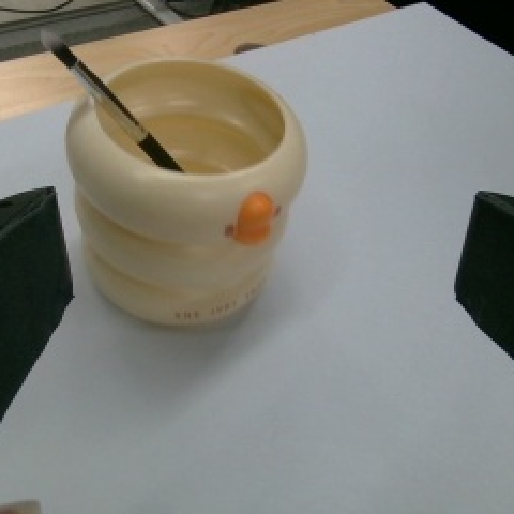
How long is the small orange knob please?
About 2.0 centimetres.
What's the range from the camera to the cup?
About 17.1 centimetres.
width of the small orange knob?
About 1.4 centimetres.
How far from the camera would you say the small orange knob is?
About 17.3 centimetres.
